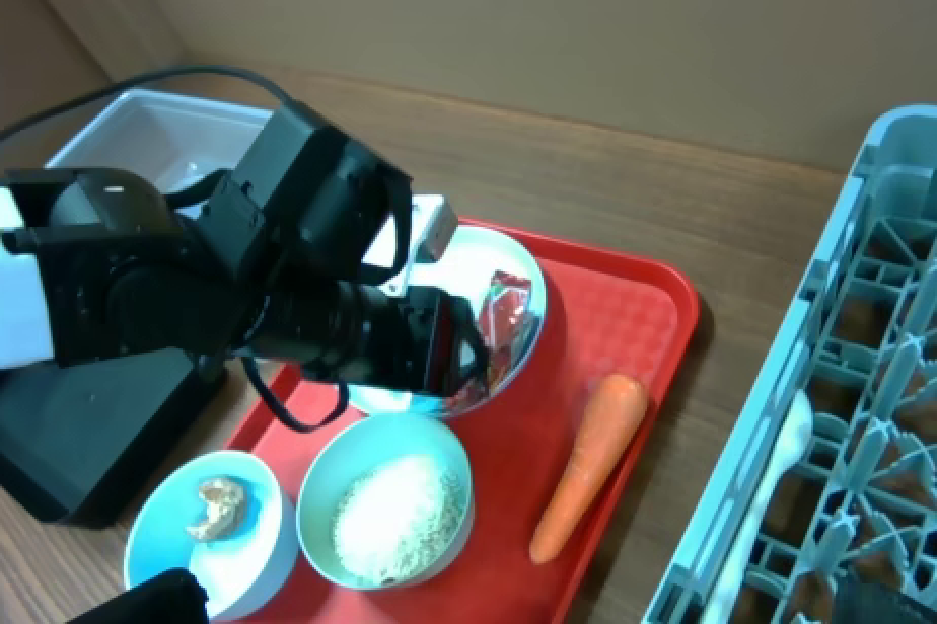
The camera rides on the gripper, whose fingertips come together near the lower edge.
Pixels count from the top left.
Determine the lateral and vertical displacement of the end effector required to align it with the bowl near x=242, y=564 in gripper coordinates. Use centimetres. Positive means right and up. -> -19.5, -25.0
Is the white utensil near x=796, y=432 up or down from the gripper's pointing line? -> down
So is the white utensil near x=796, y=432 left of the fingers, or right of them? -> right
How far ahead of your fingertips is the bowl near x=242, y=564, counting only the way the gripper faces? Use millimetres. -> 288
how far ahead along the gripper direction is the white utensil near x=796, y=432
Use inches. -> 10.0
